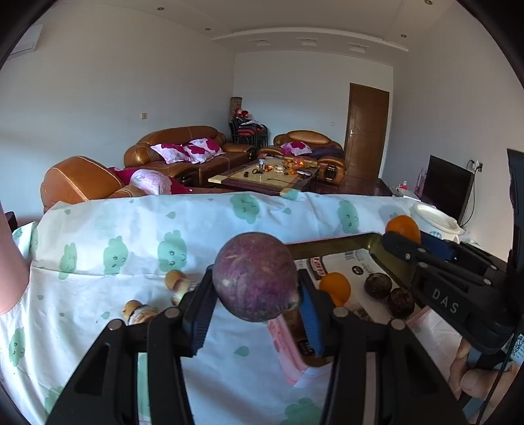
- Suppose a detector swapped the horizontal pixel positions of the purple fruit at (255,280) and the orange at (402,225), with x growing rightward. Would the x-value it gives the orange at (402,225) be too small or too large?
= too small
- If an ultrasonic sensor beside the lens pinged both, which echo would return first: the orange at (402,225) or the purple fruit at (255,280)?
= the purple fruit
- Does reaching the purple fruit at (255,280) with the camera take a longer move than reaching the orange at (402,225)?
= no
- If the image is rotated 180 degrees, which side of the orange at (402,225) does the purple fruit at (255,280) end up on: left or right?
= right
